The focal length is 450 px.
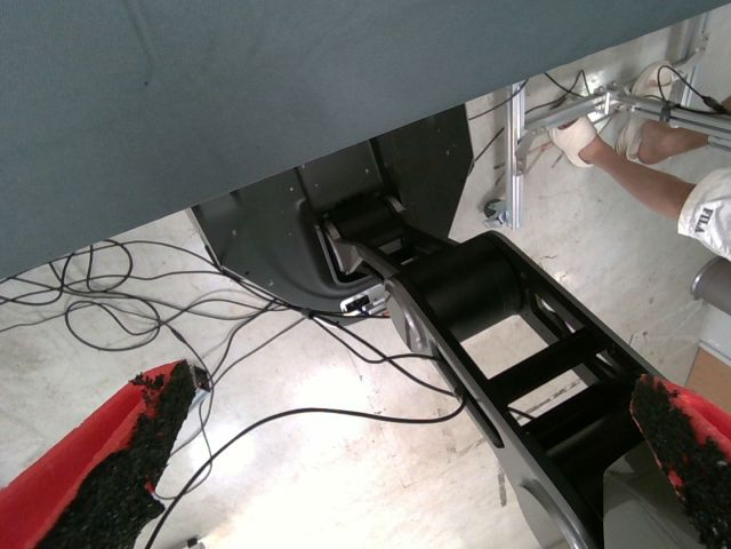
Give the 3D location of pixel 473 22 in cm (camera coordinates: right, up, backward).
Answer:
(6.2, 15.9, -27.3)

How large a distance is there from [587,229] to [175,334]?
5.138ft

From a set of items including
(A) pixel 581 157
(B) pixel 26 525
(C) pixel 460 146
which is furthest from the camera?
(A) pixel 581 157

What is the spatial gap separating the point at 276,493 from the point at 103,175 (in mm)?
1800

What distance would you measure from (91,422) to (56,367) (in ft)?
4.515

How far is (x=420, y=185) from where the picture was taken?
3.319ft

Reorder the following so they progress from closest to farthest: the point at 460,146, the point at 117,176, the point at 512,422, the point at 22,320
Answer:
1. the point at 117,176
2. the point at 512,422
3. the point at 460,146
4. the point at 22,320

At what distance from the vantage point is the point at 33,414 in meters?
1.213

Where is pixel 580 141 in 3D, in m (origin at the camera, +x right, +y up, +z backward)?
(0.684, 0.458, -1.459)

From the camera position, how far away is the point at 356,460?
1.868m

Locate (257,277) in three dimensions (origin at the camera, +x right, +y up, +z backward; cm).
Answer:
(-25.3, 0.7, -97.8)

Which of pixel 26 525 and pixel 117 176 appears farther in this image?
pixel 117 176

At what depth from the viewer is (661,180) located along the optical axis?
4.140ft

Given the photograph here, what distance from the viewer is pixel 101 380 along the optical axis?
1247mm

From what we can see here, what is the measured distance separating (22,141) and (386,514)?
2.337m

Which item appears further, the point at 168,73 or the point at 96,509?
the point at 168,73

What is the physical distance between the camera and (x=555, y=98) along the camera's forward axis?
1350 mm

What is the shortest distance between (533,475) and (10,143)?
1.459 feet

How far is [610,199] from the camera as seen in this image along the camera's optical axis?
69.18 inches

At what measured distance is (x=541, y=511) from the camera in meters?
0.419

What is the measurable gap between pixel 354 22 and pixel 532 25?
127 millimetres

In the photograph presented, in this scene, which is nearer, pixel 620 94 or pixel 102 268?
pixel 102 268

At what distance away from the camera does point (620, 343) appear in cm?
46.9
